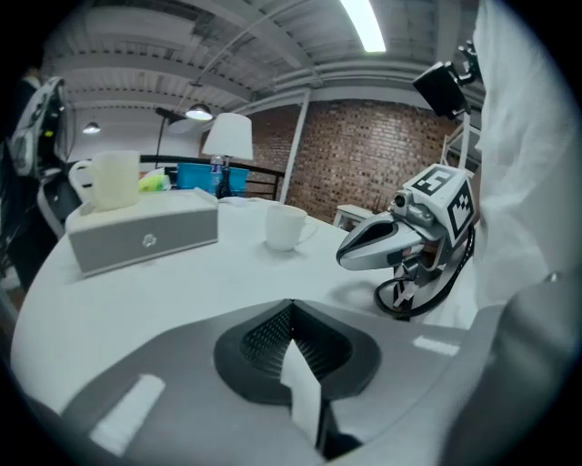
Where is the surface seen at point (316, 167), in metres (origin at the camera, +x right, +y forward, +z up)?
(0.410, 2.138, 1.083)

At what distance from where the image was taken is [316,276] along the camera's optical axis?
225 millimetres

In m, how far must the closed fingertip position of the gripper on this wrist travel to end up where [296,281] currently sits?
0.097

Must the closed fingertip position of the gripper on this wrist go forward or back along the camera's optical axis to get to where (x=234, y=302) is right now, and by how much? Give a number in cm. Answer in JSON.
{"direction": "forward", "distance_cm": 3.4}

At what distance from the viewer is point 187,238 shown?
200mm

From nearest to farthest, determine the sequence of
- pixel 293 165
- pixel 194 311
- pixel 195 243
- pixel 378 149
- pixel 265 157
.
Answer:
pixel 194 311, pixel 195 243, pixel 378 149, pixel 293 165, pixel 265 157

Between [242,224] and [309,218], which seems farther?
[309,218]

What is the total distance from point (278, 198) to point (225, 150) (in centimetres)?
226.5

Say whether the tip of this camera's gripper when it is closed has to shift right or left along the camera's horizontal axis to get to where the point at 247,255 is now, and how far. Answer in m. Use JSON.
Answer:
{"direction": "left", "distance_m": 0.086}

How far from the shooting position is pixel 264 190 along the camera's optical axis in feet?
9.072

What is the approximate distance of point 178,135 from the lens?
334.6 cm

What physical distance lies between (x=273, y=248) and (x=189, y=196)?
0.214m

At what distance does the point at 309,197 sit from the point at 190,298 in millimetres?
2326

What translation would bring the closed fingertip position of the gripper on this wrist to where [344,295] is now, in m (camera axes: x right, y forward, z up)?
(0.073, 0.083, -0.043)

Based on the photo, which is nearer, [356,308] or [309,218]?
[356,308]

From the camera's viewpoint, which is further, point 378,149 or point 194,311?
point 378,149

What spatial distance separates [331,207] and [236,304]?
2.149 m

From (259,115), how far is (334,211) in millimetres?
2967

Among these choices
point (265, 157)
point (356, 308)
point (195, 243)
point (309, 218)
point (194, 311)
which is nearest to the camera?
point (194, 311)

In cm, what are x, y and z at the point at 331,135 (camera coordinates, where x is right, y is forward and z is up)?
(63.6, 186.3, 155.3)

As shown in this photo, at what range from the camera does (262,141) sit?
2.763 metres

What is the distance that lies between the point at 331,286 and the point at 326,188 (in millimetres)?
2123

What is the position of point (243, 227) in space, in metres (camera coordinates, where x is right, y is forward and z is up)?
(-0.123, 0.340, 0.013)

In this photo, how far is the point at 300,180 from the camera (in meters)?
2.357

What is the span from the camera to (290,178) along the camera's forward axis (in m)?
2.418

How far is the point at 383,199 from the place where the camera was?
5.375 ft

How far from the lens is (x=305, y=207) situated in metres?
2.402
